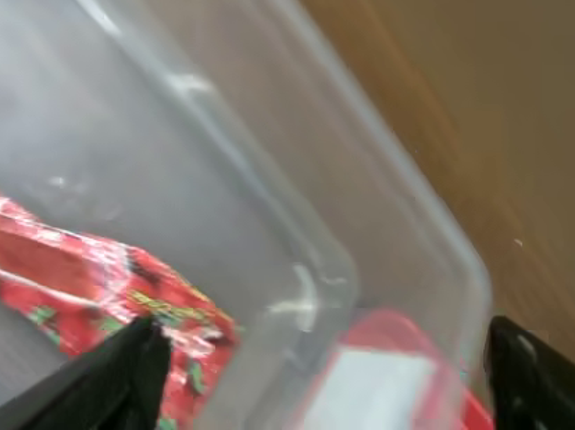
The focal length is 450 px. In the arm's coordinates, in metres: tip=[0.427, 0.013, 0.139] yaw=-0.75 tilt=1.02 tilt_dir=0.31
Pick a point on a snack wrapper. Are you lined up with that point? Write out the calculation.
Snack wrapper: at (77, 285)
Spot straight below the gripper: (121, 349)
Offset right in the image ≈ -0.023 m
Offset up in the image ≈ 0.026 m
Image right, in the arm's axes = (cos(yaw), sin(yaw)) = (cos(-0.75), sin(-0.75)) = (0.732, -0.682)
Image up, in the arm's axes = (-sin(yaw), cos(yaw)) = (0.682, 0.732)
Move = offset right × image right + offset up × image up = -0.023 × (0.732, -0.682) + 0.026 × (0.682, 0.732) = (0.001, 0.035) m
Goal = tip + move = (0.427, 0.013) + (0.001, 0.035) = (0.428, 0.048) m
Length of the move = √(0.001² + 0.035²) = 0.035 m
Lined up (within 0.02 m)? 0.035 ≥ 0.02, so no
